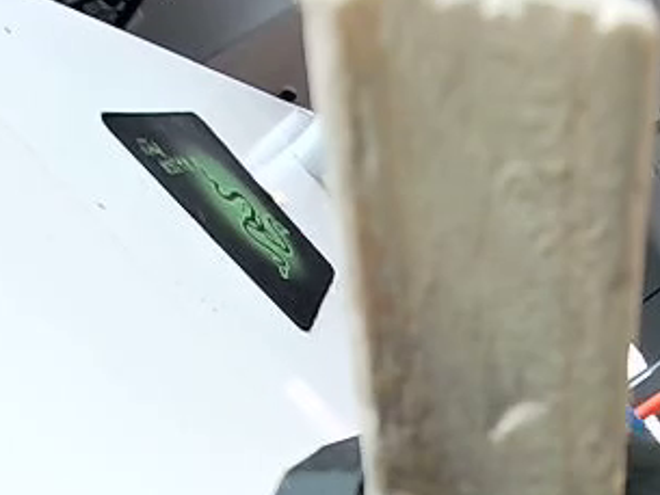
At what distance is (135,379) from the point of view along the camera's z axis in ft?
1.243

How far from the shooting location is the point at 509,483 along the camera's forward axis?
5.4cm

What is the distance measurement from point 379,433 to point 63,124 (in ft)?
1.785

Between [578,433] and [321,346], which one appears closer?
[578,433]

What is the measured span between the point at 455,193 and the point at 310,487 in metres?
0.039

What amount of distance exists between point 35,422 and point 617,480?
29.2 cm

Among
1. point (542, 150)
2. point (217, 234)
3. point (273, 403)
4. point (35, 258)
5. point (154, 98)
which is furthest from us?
point (154, 98)

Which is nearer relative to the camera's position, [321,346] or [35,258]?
[35,258]

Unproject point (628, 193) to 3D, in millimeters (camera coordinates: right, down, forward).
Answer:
(24, -5, 51)

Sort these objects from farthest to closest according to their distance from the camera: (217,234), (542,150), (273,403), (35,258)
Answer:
(217,234) → (273,403) → (35,258) → (542,150)

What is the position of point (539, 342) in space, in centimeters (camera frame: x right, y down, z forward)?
(1.7, 0.7, 5.2)

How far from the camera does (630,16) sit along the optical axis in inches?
1.96

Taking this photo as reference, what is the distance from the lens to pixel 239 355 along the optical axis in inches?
19.64

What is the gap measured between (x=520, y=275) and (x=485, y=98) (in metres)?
0.013

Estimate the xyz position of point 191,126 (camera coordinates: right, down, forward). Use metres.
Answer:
(-0.145, -0.126, 0.830)

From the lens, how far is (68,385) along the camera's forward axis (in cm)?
33.6

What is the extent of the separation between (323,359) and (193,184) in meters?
0.207

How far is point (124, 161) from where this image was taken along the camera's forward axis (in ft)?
1.975

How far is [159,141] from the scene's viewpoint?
702mm

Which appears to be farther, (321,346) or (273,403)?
(321,346)

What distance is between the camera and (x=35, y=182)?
46.2 centimetres

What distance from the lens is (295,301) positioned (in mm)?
684
